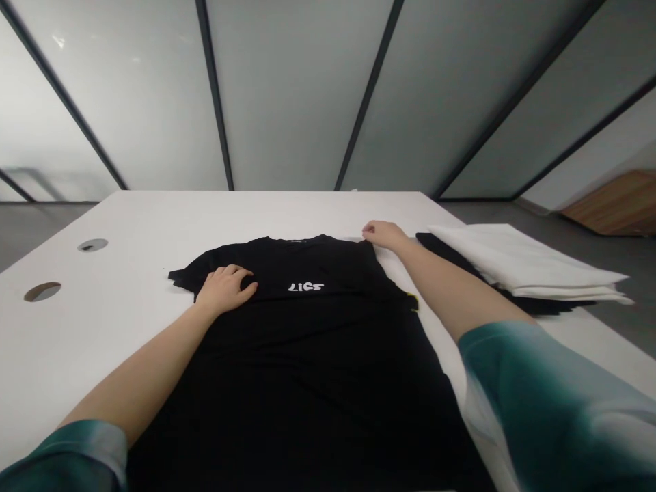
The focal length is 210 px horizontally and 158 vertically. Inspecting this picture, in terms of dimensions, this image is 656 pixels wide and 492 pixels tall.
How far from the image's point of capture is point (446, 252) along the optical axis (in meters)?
0.602

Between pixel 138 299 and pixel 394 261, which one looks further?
pixel 394 261

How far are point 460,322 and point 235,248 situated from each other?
45.2 cm

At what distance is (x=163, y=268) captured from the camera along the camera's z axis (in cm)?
40.9

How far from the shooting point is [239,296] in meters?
0.357

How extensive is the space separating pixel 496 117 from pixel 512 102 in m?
0.106

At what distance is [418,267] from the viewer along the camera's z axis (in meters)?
0.426

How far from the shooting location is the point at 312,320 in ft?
1.252

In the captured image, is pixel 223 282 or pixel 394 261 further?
pixel 394 261

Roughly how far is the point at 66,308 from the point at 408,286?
692mm

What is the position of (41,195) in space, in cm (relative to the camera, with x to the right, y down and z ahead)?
(-294.1, -71.3, 149.0)

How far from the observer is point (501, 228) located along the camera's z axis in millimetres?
632

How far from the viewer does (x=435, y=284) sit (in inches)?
15.17

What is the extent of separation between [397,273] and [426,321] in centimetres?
13.2

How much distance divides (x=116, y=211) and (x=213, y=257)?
1.505 ft

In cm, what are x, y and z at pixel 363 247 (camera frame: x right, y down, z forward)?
(8.1, 0.4, 58.2)

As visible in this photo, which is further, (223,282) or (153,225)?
(153,225)

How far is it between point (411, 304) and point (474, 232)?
27.2 cm

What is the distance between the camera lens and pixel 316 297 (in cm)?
43.1

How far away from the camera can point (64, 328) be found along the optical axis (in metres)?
0.273

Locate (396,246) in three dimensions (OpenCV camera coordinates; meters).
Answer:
(0.133, 0.002, 0.499)
